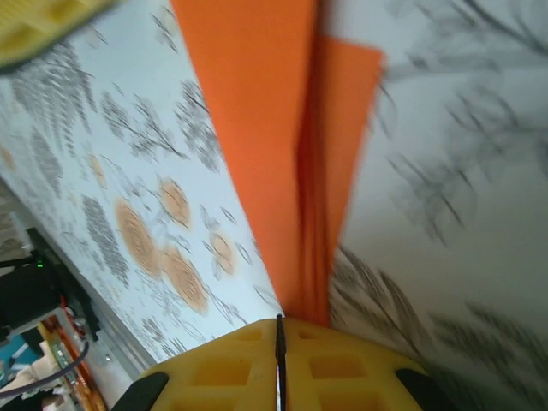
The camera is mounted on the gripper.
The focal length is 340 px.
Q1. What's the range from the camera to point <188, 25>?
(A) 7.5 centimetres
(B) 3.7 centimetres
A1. (A)

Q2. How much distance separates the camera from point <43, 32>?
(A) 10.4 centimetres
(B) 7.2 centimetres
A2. (B)

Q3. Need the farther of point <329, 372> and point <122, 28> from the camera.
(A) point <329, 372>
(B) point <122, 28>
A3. (B)

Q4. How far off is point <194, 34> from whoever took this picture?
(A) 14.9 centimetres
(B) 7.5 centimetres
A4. (B)

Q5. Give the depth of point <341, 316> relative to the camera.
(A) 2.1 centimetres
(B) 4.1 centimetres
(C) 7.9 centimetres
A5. (C)

